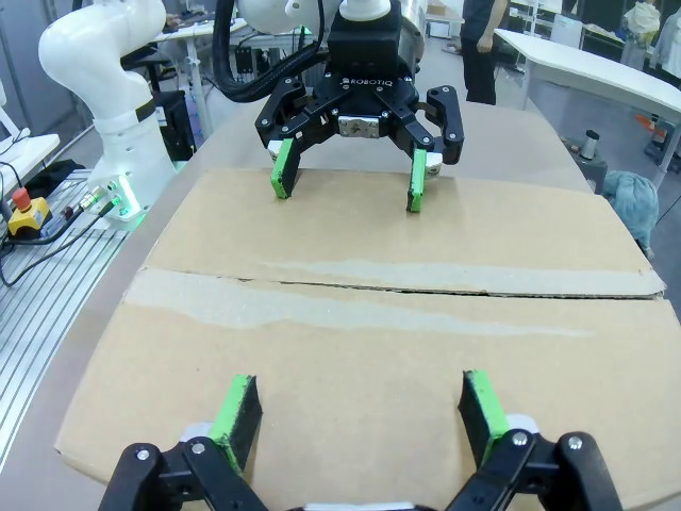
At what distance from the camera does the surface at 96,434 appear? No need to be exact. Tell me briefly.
13 cm, roughly.
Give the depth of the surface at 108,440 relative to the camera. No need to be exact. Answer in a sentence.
I'd say 13 cm.
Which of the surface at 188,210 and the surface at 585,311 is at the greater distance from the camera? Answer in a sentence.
It would be the surface at 188,210.
